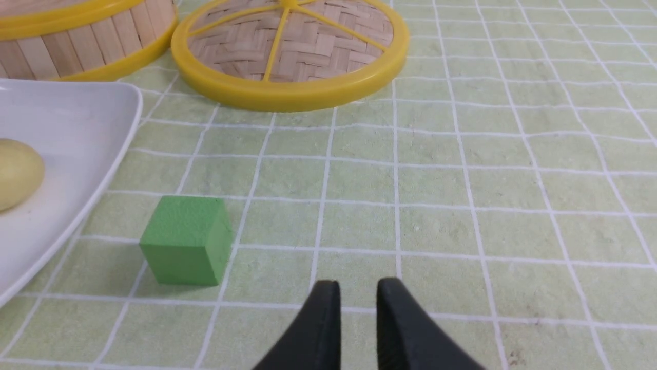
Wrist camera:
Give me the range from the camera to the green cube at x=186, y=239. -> 23.8 cm.
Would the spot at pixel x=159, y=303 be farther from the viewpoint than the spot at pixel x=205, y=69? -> No.
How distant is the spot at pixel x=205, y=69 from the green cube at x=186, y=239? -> 20.7 cm.
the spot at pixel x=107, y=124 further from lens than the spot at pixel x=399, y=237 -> Yes.
